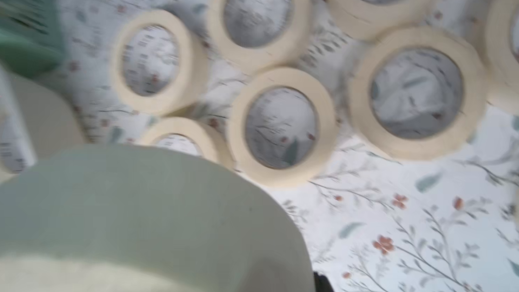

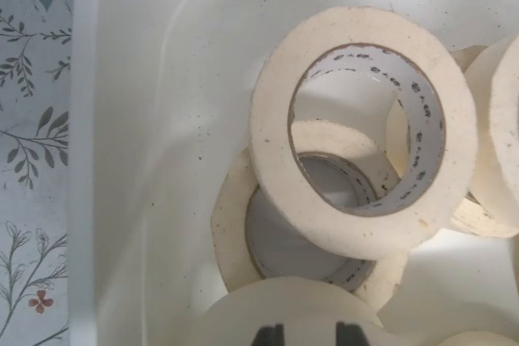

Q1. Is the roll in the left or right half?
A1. right

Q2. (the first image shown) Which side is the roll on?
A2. left

